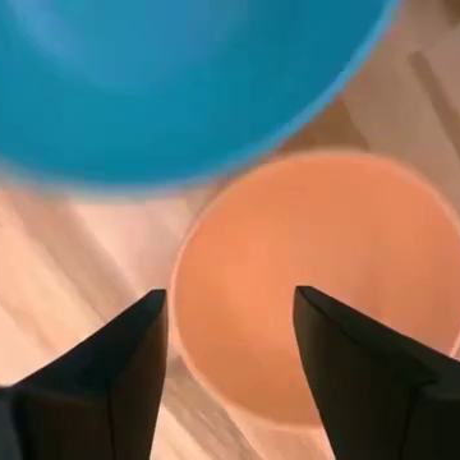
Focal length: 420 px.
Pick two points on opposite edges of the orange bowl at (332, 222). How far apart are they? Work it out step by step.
True size ≈ 14.4 cm
Opposite edges: (183, 354), (450, 209)
Size in pixels = √((450 − 183)² + (354 − 209)²) = 304 px
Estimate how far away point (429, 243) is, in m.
0.205
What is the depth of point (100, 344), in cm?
7.3
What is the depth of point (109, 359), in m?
0.067
